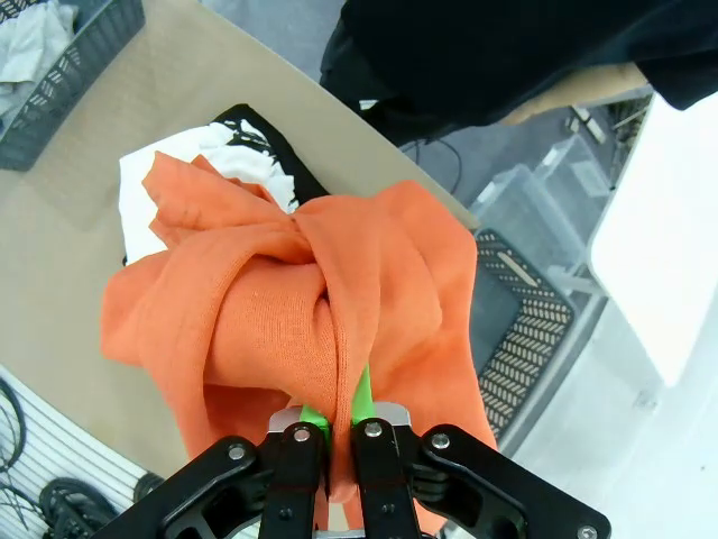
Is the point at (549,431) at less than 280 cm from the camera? Yes
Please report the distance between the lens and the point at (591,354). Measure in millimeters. In camera coordinates, the point at (591,354) has a depth of 1730 mm.
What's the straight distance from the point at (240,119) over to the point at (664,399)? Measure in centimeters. From the point at (240,119) to the point at (664,399) it is 171.8 cm.
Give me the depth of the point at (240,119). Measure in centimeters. From where the picture was taken, the point at (240,119) is about 44.5 cm away.
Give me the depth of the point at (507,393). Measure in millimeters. From the viewpoint of this photo, the point at (507,393) is 562 mm away.
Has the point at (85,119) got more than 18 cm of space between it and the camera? Yes
